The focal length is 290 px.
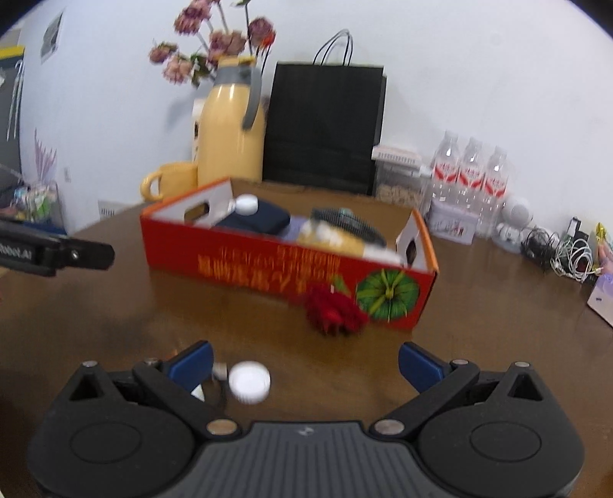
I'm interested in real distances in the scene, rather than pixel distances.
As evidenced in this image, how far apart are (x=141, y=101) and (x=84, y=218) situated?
80.6cm

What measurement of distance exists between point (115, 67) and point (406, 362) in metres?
1.366

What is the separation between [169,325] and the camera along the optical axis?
24.2 cm

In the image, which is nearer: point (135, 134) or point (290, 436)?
point (290, 436)

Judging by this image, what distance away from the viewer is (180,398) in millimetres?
66

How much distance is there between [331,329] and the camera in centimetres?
25.7

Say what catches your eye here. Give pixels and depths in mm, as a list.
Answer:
- red pompom [333,312]: 234 mm

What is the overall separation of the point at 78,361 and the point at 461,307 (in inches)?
16.53

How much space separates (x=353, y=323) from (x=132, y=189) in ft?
3.649

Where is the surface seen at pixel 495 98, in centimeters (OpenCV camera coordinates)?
(44.5, -42.0, 46.1)

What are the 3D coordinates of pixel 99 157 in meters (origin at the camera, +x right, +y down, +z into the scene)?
(-0.940, -0.538, 0.953)

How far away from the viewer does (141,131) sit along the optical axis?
82.5 cm

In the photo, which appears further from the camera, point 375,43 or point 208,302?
point 375,43

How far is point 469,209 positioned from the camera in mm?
564

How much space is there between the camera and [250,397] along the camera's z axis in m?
0.184

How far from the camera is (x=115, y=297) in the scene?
0.867ft

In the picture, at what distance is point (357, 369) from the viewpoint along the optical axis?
0.734ft

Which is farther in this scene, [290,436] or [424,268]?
[424,268]
